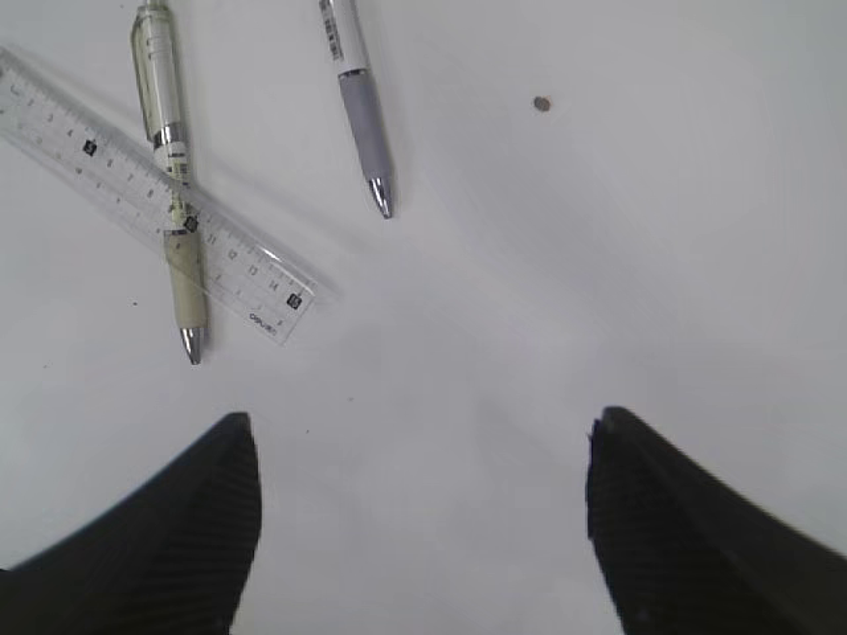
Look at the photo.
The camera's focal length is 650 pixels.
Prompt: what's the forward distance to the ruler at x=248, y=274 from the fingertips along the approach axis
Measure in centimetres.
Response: around 13.3 cm

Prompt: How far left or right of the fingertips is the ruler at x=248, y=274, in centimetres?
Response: left by 6.4 cm

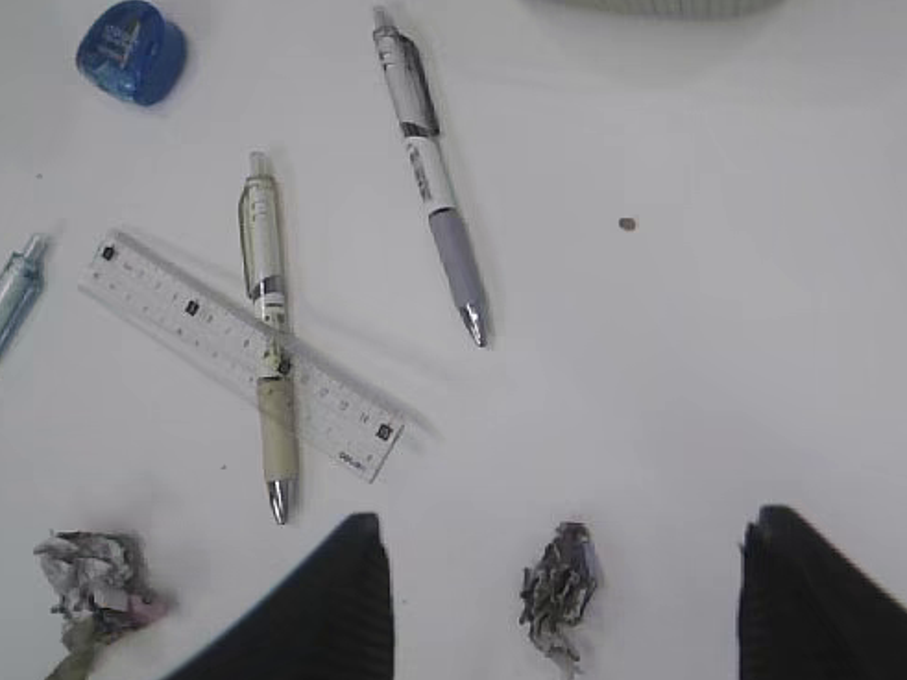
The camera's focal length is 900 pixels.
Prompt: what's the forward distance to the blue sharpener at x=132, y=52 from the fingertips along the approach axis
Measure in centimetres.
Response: around 29.8 cm

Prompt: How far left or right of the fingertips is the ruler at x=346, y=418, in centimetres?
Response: left by 7.5 cm

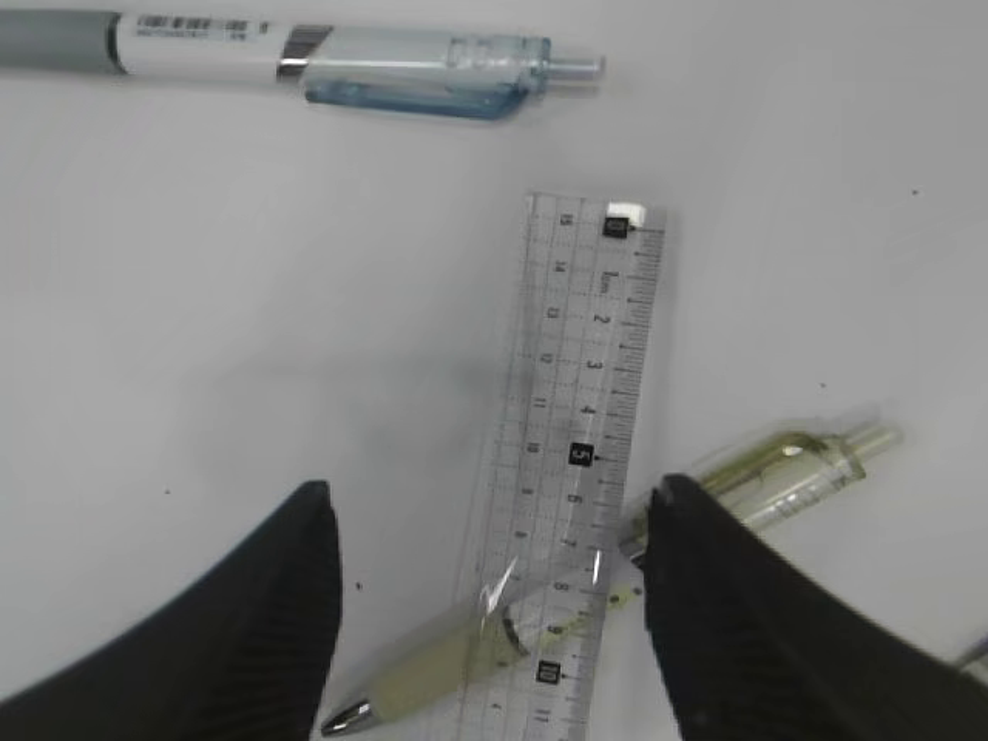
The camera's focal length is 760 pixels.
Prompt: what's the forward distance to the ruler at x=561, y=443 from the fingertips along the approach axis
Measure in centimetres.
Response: around 4.6 cm

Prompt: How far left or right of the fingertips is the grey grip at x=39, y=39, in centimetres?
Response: left by 8.8 cm

